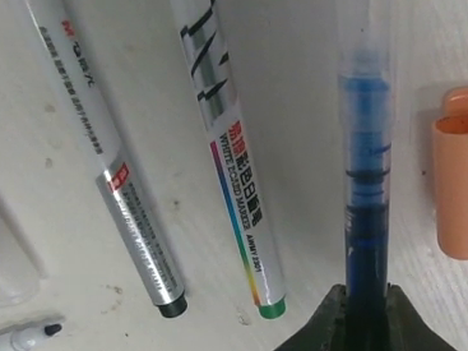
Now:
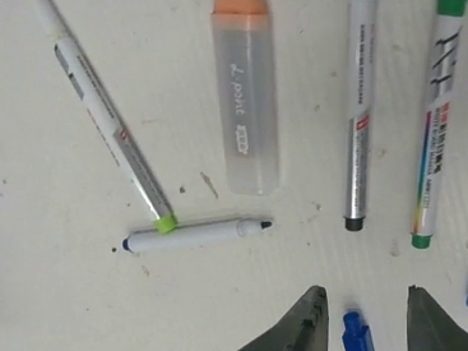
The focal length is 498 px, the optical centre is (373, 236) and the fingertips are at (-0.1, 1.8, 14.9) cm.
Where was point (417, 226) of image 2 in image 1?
[257, 296]
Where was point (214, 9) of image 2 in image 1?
out of view
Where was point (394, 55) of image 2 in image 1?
[131, 61]
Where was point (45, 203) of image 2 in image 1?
out of view
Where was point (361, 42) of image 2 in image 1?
[55, 58]
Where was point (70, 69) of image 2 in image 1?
out of view
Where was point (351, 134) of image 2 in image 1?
[109, 198]
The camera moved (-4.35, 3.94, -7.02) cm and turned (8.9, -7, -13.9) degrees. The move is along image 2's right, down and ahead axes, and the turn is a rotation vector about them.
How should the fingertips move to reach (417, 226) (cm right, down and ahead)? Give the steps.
Same point in image 1: (257, 296)
Lens distortion: small
Corrected for the turn = (257, 296) rotated by (-8.9, 7, 13.9) degrees = (297, 351)
Parallax in y = 351 − 226 = 125 px
Pixels from centre = 351 − 236 = 115 px
Depth = (focal length × move down − pixels from centre × move ahead) ÷ parallax = (498 × 3.94 − 115 × (-7.02)) ÷ 125 = (1962.12 − (-807.3)) ÷ 125 = 2769.42 ÷ 125 = 22.2 cm
Right of the camera = (x − centre x) × depth ÷ focal length = (417 − 373) × 22.2 ÷ 498 = 2.0 cm
Down from the camera = (y − centre y) × depth ÷ focal length = (226 − 236) × 22.2 ÷ 498 = -0.4 cm
Offset = (right, down, depth) − fingertips = (2.0, -0.4, 22.2) − (-0.1, 1.8, 14.9) = (2.1, -2.2, 7.3) cm
Would the fingertips close on that exact spot? no
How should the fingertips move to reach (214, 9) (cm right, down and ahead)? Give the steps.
Same point in image 1: out of view, so can't triangulate
Depth by eye ≈ 20.3 cm
Right of the camera = (x − centre x) × depth ÷ focal length = (214 − 373) × 20.3 ÷ 498 = -6.5 cm
Down from the camera = (y − centre y) × depth ÷ focal length = (9 − 236) × 20.3 ÷ 498 = -9.3 cm
Offset = (right, down, depth) − fingertips = (-6.5, -9.3, 20.3) − (-0.1, 1.8, 14.9) = (-6.4, -11.1, 5.4) cm
Would the fingertips close on that exact spot? no
